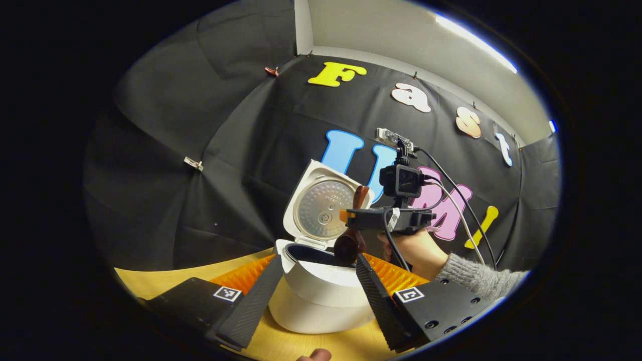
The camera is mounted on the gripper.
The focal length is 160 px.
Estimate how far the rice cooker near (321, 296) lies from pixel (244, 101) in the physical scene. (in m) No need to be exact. about 0.90 meters
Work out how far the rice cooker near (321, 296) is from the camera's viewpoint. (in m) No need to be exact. about 0.15 meters
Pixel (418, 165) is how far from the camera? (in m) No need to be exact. about 0.59 meters
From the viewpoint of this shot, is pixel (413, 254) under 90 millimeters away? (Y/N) N
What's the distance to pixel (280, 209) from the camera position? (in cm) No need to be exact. about 66 centimeters
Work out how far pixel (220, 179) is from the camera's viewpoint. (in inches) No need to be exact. about 24 inches
